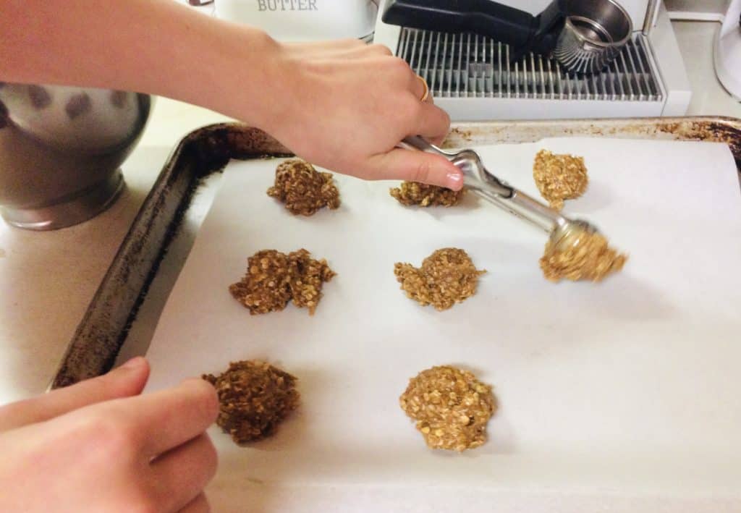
What's the z-distance of the metal cookie scoop located at (507, 194) from the camera? Tell me briefly.
About 541 mm.
Can you estimate how far the metal drip tray grate located at (523, 74) is from the metal cookie scoop located at (507, 194)? Tell me briefly.
The distance is about 160 mm.
Can you tell how far the metal drip tray grate located at (523, 74) is from the camera? Tell me briefly.
The camera is 654 mm from the metal drip tray grate located at (523, 74).
I'd like the distance from the camera to the surface at (355, 303). Tell me briefly.
554 mm.
The surface at (457, 101) vs the surface at (40, 64): is the first one nearer the camera? Write 1 for yes and 0 for no.
0
distance from camera to the surface at (557, 171)? Tell me briefly.
Somewhere near 596 mm.
